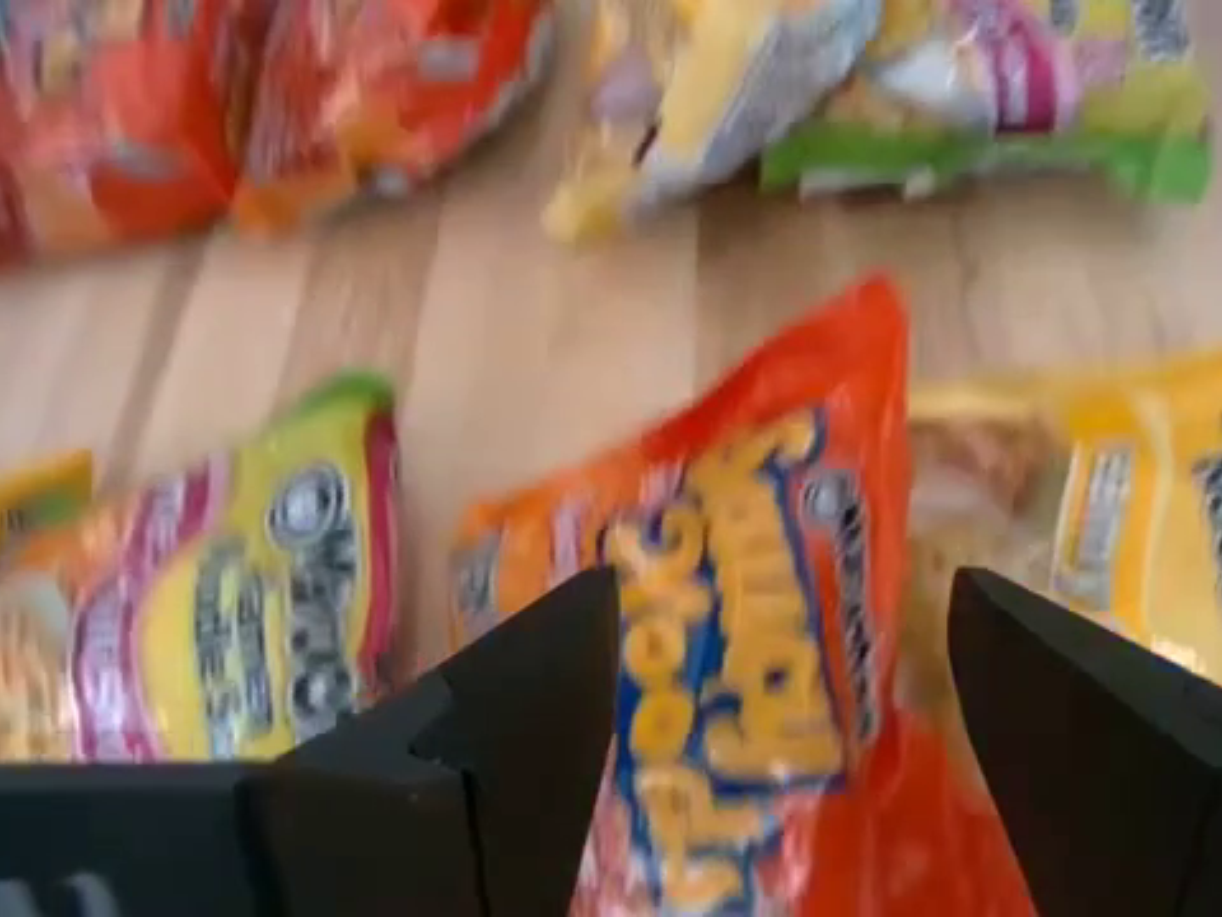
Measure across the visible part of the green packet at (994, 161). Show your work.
Actual size ≈ 12.2 cm
Endpoints: (765, 155), (1210, 168)
Apparent size = √((1210 - 765)² + (168 - 155)²) = 445 px
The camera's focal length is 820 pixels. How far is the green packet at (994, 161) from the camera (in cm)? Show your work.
Depth = focal length × actual size / apparent size = 820 × 12.2 / 445 = 22.5 cm
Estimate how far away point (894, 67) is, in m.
0.225
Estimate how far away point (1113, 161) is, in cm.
22.3
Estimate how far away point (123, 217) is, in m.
0.287
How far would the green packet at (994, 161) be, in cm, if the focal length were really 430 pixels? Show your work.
Depth = focal length × actual size / apparent size = 430 × 12.2 / 445 = 11.8 cm
